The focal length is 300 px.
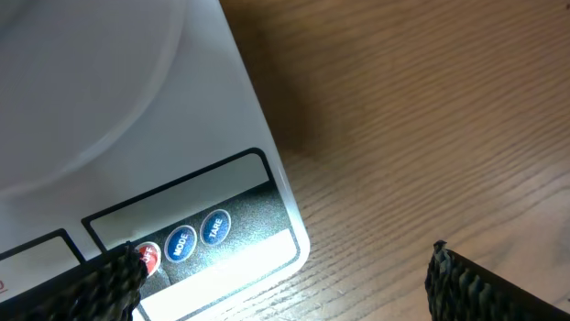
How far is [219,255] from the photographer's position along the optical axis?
121mm

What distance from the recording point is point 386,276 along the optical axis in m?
0.167

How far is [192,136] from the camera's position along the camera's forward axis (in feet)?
0.355

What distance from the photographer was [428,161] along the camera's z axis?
0.168 meters

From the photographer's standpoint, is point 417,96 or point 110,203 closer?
point 110,203

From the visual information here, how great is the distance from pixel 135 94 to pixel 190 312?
0.289 feet

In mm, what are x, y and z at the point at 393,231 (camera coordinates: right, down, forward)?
(61, 40, 165)

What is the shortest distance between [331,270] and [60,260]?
11.8cm

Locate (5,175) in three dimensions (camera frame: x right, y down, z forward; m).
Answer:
(-0.077, 0.004, 0.082)

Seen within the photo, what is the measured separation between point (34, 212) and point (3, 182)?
0.018 meters

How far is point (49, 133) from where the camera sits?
84mm

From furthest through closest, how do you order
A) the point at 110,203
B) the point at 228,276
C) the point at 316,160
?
1. the point at 316,160
2. the point at 228,276
3. the point at 110,203

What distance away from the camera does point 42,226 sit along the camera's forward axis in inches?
3.85

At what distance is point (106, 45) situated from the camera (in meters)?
0.086

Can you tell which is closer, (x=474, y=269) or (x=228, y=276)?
(x=474, y=269)

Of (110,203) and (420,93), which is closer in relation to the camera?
(110,203)

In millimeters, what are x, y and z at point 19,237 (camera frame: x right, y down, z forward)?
(-86, 25, 96)

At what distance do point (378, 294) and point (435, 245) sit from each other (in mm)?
46

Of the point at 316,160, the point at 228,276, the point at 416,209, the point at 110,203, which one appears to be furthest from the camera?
the point at 416,209

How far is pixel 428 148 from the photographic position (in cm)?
16.7

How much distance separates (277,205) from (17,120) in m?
0.087

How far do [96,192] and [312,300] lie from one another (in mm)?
113

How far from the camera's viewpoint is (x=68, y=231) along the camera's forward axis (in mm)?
101
